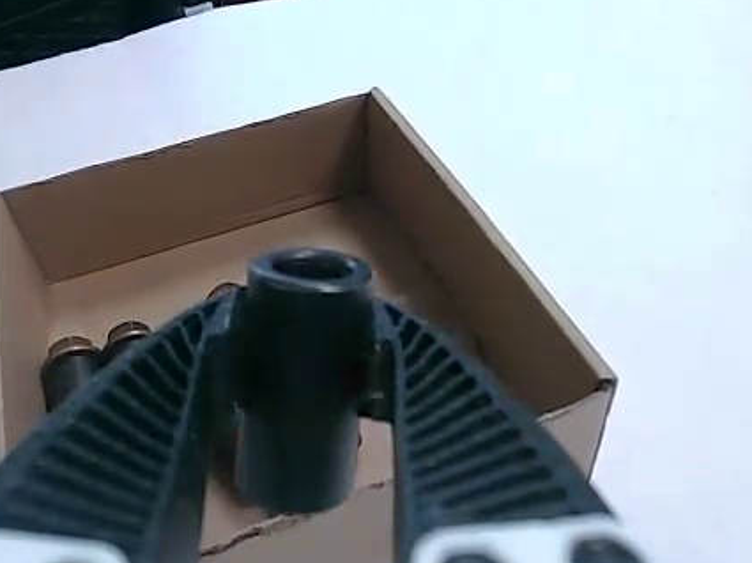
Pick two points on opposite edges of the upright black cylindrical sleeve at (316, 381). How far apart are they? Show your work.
Real span ≈ 2.3 cm
Opposite edges: (232, 381), (376, 381)
Span in pixels = 376 − 232 = 144 px
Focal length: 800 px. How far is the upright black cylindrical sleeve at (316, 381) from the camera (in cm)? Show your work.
Distance from the camera = focal length × real span / span in pixels = 800 × 2.3 / 144 = 12.8 cm
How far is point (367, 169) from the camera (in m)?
0.328
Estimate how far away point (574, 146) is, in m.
0.352
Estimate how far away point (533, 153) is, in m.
0.349
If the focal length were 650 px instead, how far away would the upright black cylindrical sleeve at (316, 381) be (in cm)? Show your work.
Distance from the camera = focal length × real span / span in pixels = 650 × 2.3 / 144 = 10.4 cm
